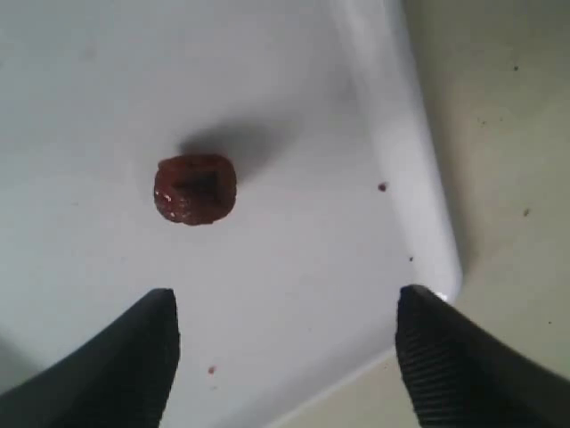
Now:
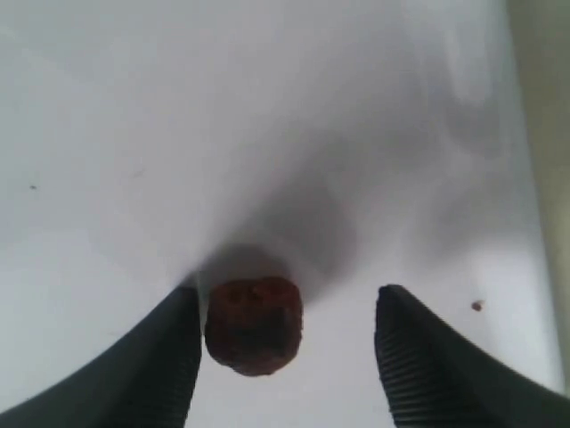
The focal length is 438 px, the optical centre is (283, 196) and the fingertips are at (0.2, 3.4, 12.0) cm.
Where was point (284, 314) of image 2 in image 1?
[217, 176]
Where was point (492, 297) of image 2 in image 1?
[394, 178]
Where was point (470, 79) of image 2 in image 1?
out of view
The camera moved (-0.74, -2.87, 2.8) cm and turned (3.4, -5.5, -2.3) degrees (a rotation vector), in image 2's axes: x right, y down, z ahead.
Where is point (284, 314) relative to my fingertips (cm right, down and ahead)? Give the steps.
In image 1: (217, 176)
Lens distortion: small
With the camera's turn undone = (217, 176) rotated by (-3.4, 5.5, 2.3) degrees = (260, 200)
Parallax in y = 200 - 314 = -114 px
Pixels from centre = 200 - 196 = 4 px
Depth = (focal length * move down - pixels from centre * move ahead) / parallax = (438 * (-2.87) - 4 * 2.8) / (-114) = (-1257.06 - 11.2) / (-114) = -1268.26 / (-114) = 11.1 cm
Right of the camera = (x - centre x) * depth / focal length = (284 - 283) * 11.1 / 438 = 0.0 cm
Down from the camera = (y - centre y) * depth / focal length = (314 - 196) * 11.1 / 438 = 3.0 cm
Offset = (right, down, depth) - fingertips = (0.0, 3.0, 11.1) - (0.2, 3.4, 12.0) = (-0.2, -0.4, -0.9) cm
Between the fingers? yes
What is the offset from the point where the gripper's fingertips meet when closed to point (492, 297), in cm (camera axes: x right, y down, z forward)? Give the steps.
In image 1: (394, 178)
Lens distortion: small
With the camera's turn undone = (394, 178) rotated by (-3.4, 5.5, 2.3) degrees = (440, 209)
Parallax in y = 209 - 297 = -88 px
Pixels from centre = 209 - 196 = 13 px
Depth = (focal length * move down - pixels from centre * move ahead) / parallax = (438 * (-2.87) - 13 * 2.8) / (-88) = (-1257.06 - 36.4) / (-88) = -1293.46 / (-88) = 14.7 cm
Right of the camera = (x - centre x) * depth / focal length = (492 - 283) * 14.7 / 438 = 7.0 cm
Down from the camera = (y - centre y) * depth / focal length = (297 - 196) * 14.7 / 438 = 3.4 cm
Offset = (right, down, depth) - fingertips = (7.0, 3.4, 14.7) - (0.2, 3.4, 12.0) = (6.8, 0.0, 2.7) cm
Between the fingers? no
